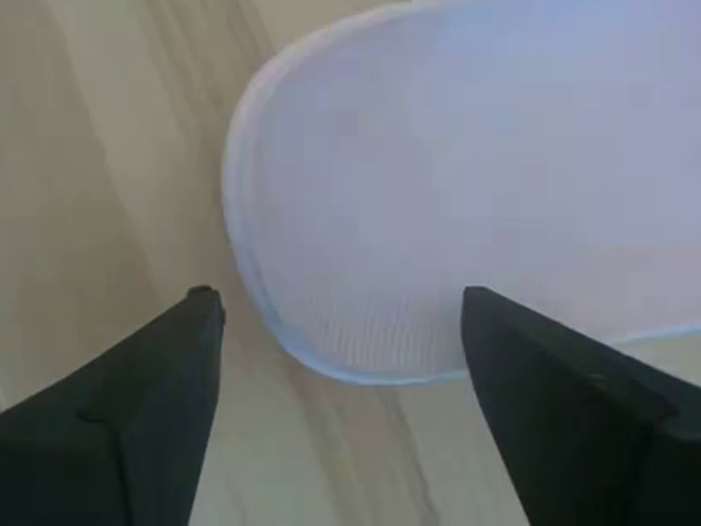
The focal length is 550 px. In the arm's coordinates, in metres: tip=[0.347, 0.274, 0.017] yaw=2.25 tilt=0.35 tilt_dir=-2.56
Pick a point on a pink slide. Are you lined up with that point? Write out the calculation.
Pink slide: at (548, 136)
Spot straight below the gripper: (350, 302)
Offset right in the image ≈ 0.046 m
Offset up in the image ≈ 0.038 m
Image right, in the arm's axes = (cos(yaw), sin(yaw)) = (cos(2.25), sin(2.25)) = (-0.628, 0.778)
Image up, in the arm's axes = (-sin(yaw), cos(yaw)) = (-0.778, -0.628)
Move = offset right · image right + offset up · image up = 0.046 · (-0.628, 0.778) + 0.038 · (-0.778, -0.628) = (-0.058, 0.012) m
Target = tip + move = (0.347, 0.274) + (-0.058, 0.012) = (0.289, 0.286) m
Length of the move = √((-0.058)² + 0.012²) = 0.059 m
Lined up (within 0.02 m)? 0.059 ≥ 0.02, so no
